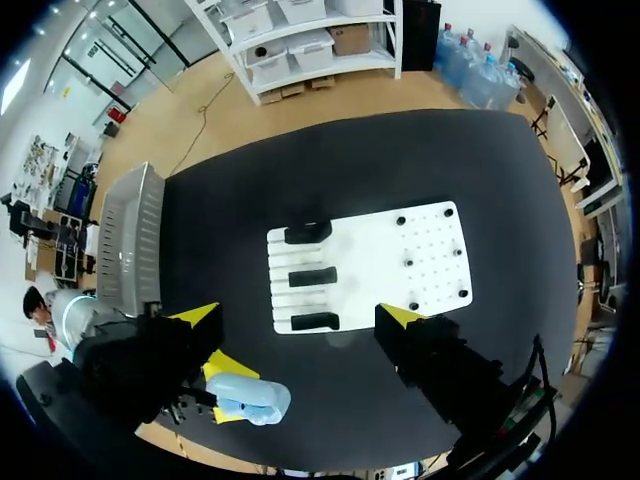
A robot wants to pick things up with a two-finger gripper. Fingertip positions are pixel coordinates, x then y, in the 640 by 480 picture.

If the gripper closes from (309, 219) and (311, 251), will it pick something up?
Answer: Yes

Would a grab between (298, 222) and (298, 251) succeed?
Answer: Yes

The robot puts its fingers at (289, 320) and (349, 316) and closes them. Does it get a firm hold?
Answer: Yes

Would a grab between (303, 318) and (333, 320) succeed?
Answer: No

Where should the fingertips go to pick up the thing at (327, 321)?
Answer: [[317, 304], [319, 333]]

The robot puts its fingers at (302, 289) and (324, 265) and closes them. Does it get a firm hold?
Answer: No

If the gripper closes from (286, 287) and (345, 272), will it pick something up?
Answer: Yes

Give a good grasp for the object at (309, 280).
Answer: [[313, 263], [316, 293]]

